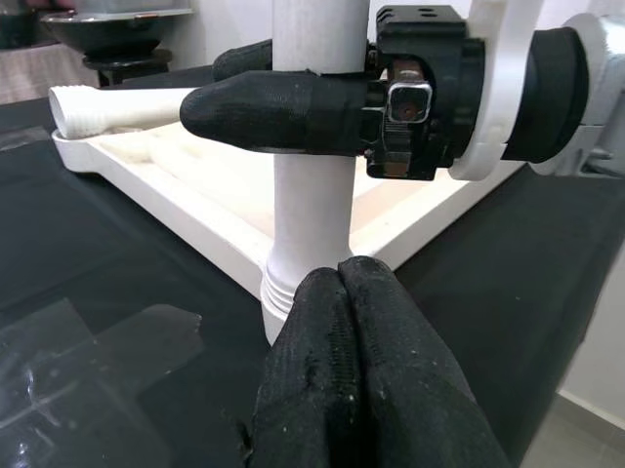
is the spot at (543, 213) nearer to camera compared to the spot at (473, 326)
No.
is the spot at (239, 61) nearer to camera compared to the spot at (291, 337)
No.
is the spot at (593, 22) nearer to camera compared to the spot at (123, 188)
Yes.
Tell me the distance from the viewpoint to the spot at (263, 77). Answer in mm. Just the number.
115
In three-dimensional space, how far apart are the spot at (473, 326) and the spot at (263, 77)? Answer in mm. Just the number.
171
